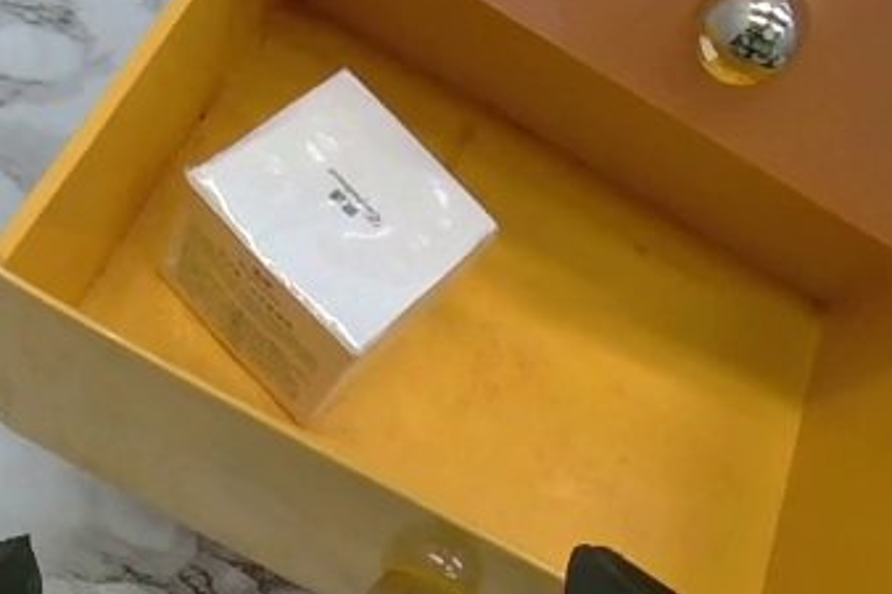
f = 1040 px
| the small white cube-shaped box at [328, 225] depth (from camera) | 24.0 cm |
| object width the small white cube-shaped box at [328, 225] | 6.9 cm |
